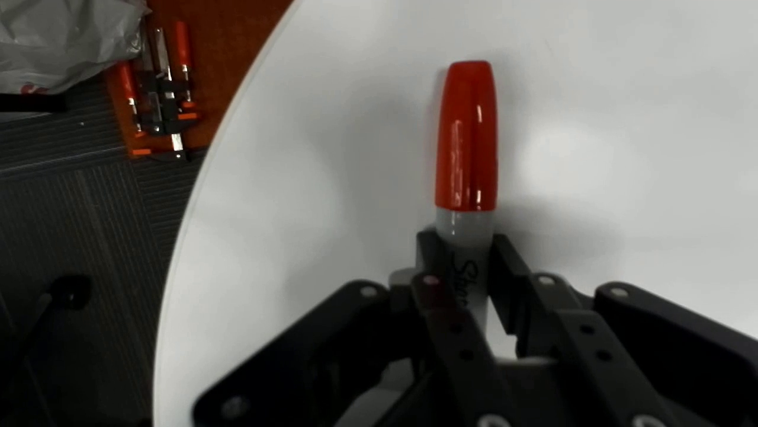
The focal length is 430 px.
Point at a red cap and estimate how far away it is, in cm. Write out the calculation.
Location: (466, 143)
Edges: (465, 211), (470, 61)
Span in pixels = sqrt((470 - 465)^2 + (211 - 61)^2) = 150 px
Physical span ≈ 5.1 cm
Depth = focal length * physical span / span in pixels = 430 * 5.1 / 150 = 14.6 cm
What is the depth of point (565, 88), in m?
0.16
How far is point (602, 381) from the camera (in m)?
0.08
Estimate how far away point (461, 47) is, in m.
0.16
